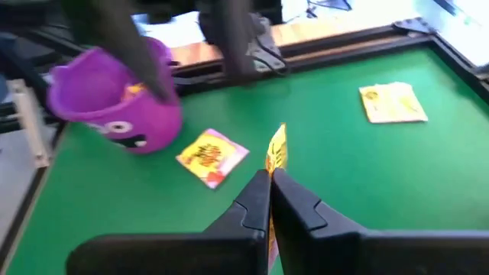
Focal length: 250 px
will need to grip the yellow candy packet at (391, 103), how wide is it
Approx. 8.2 cm

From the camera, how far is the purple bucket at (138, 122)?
Approx. 32.6 cm

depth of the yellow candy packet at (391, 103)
Approx. 39.8 cm

